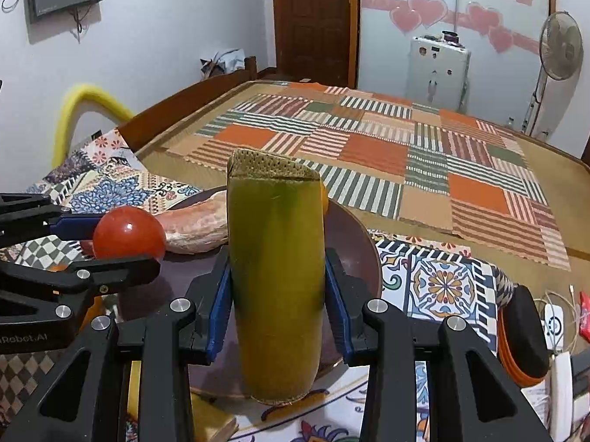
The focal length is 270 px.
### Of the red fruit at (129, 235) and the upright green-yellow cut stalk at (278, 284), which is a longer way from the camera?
the red fruit

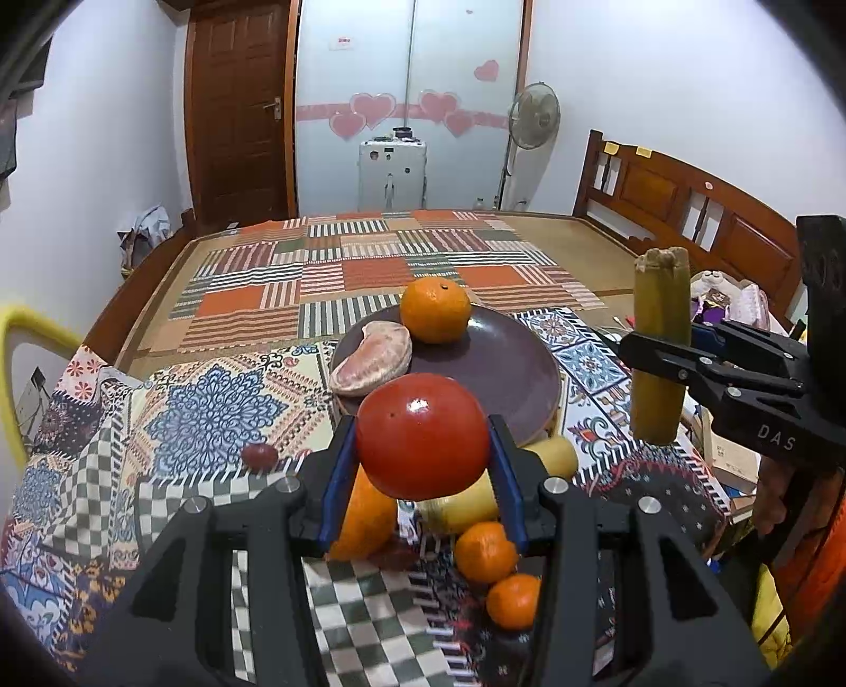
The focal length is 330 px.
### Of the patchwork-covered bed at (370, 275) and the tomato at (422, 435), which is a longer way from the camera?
the patchwork-covered bed

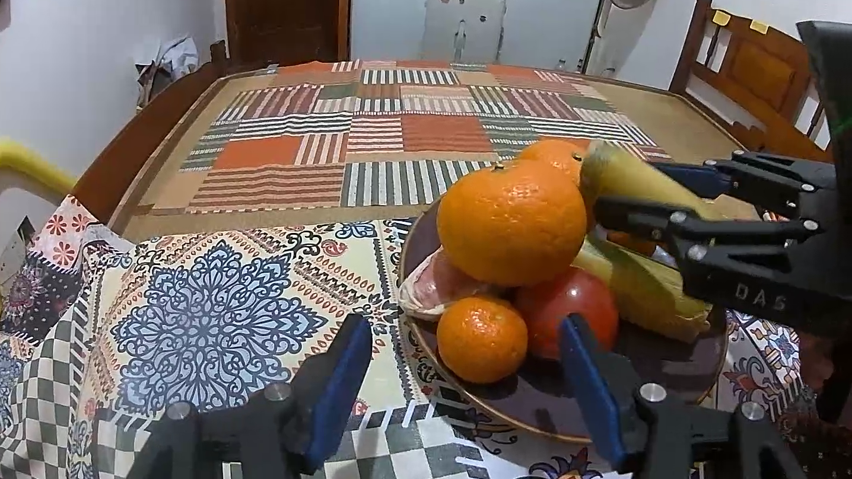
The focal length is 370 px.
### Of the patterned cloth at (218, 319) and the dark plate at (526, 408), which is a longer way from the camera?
the patterned cloth

